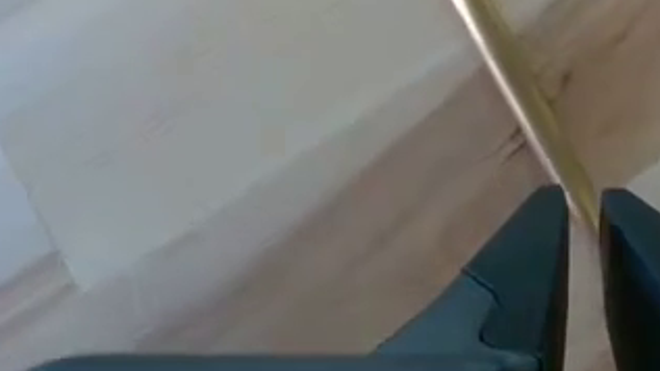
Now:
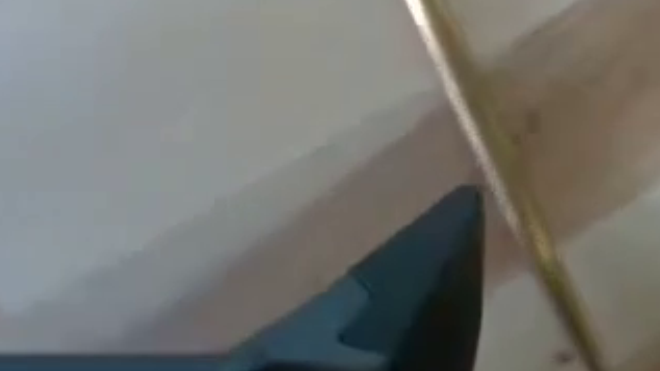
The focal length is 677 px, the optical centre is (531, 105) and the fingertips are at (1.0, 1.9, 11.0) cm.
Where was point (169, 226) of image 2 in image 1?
[228, 200]
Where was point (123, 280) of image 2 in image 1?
[190, 253]
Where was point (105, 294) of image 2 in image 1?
[174, 268]
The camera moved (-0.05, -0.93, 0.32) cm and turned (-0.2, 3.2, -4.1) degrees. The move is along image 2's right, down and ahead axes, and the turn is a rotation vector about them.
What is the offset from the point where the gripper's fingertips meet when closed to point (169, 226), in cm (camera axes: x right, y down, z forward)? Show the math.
Match in image 1: (228, 200)
Lens distortion: small
Corrected for the turn = (228, 200) rotated by (0.2, -3.2, 4.1) degrees = (175, 176)
Disparity in y = 176 - 226 = -50 px
Pixels from centre = 176 - 105 = 71 px
Depth = (focal length * move down - pixels from centre * move ahead) / disparity = (677 * (-0.93) - 71 * 0.32) / (-50) = (-629.61 - 22.72) / (-50) = -652.33 / (-50) = 13.0 cm
Right of the camera = (x - centre x) * depth / focal length = (169 - 531) * 13.0 / 677 = -7.0 cm
Down from the camera = (y - centre y) * depth / focal length = (226 - 105) * 13.0 / 677 = 2.3 cm
From the fingertips = (right, down, depth) - fingertips = (-7.0, 2.3, 13.0) - (1.0, 1.9, 11.0) = (-8.0, 0.4, 2.0) cm
If I closed now, would that point be between the fingertips? no
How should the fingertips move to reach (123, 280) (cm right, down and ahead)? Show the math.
Match in image 1: (190, 253)
Lens distortion: small
Corrected for the turn = (190, 253) rotated by (0.2, -3.2, 4.1) degrees = (131, 228)
Disparity in y = 228 - 280 = -52 px
Pixels from centre = 228 - 105 = 123 px
Depth = (focal length * move down - pixels from centre * move ahead) / disparity = (677 * (-0.93) - 123 * 0.32) / (-52) = (-629.61 - 39.36) / (-52) = -668.97 / (-52) = 12.9 cm
Right of the camera = (x - centre x) * depth / focal length = (123 - 531) * 12.9 / 677 = -7.8 cm
Down from the camera = (y - centre y) * depth / focal length = (280 - 105) * 12.9 / 677 = 3.3 cm
From the fingertips = (right, down, depth) - fingertips = (-7.8, 3.3, 12.9) - (1.0, 1.9, 11.0) = (-8.8, 1.4, 1.9) cm
If I closed now, would that point be between the fingertips? no
